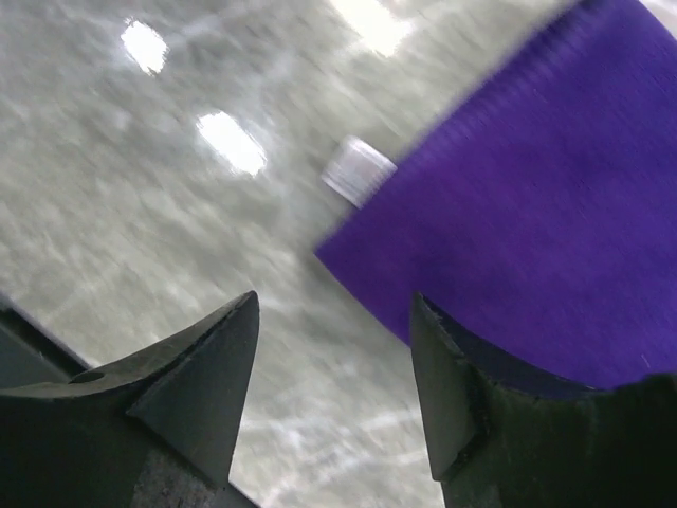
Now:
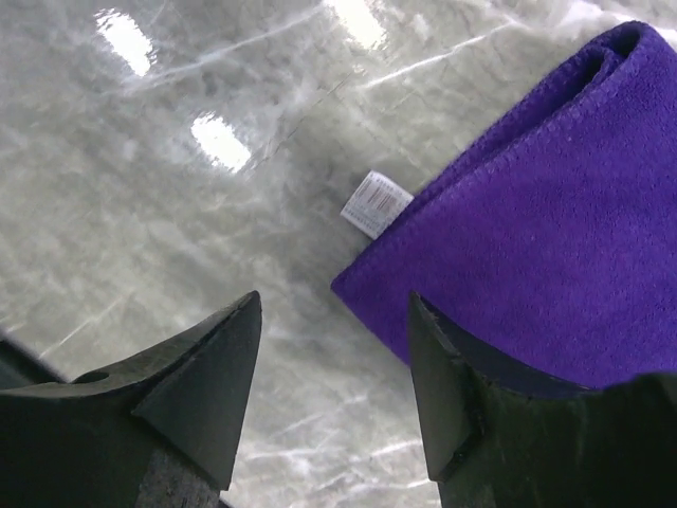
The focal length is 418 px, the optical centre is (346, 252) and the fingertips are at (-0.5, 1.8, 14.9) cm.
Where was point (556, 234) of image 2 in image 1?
[536, 197]
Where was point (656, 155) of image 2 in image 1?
[634, 115]
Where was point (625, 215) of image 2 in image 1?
[607, 178]
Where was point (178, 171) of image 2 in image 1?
[168, 142]
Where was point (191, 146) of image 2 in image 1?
[180, 117]
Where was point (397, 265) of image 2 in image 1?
[379, 231]
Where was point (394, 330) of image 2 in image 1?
[379, 299]
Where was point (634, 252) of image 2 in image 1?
[617, 216]
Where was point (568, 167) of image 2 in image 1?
[544, 129]
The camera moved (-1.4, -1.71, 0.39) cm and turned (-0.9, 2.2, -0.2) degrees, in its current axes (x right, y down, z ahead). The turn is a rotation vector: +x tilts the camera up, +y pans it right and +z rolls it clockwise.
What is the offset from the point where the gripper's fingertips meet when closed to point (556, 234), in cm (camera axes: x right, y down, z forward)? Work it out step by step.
Same point in image 1: (536, 197)
Lens distortion: small
Without the rotation = (536, 197) rotated by (0.9, -2.2, 0.2) degrees = (518, 192)
Parallax in y = 192 - 234 = -42 px
Pixels from centre = 192 - 252 = -60 px
Depth = (focal length * move down - pixels from centre * move ahead) / parallax = (418 * (-1.71) - (-60) * 0.39) / (-42) = (-714.78 - (-23.4)) / (-42) = -691.38 / (-42) = 16.5 cm
Right of the camera = (x - centre x) * depth / focal length = (556 - 346) * 16.5 / 418 = 8.3 cm
Down from the camera = (y - centre y) * depth / focal length = (234 - 252) * 16.5 / 418 = -0.7 cm
From the fingertips = (right, down, depth) - fingertips = (8.3, -0.7, 16.5) - (-0.5, 1.8, 14.9) = (8.8, -2.5, 1.6) cm
Between the fingers? no
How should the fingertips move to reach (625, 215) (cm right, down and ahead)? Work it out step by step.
Same point in image 1: (607, 178)
Lens distortion: small
Without the rotation = (607, 178) rotated by (0.9, -2.2, 0.2) degrees = (586, 174)
Parallax in y = 174 - 215 = -41 px
Pixels from centre = 174 - 252 = -78 px
Depth = (focal length * move down - pixels from centre * move ahead) / parallax = (418 * (-1.71) - (-78) * 0.39) / (-41) = (-714.78 - (-30.42)) / (-41) = -684.36 / (-41) = 16.7 cm
Right of the camera: about 11.3 cm
Down from the camera: about -1.5 cm
From the fingertips = (right, down, depth) - fingertips = (11.3, -1.5, 16.7) - (-0.5, 1.8, 14.9) = (11.8, -3.3, 1.8) cm
Between the fingers? no
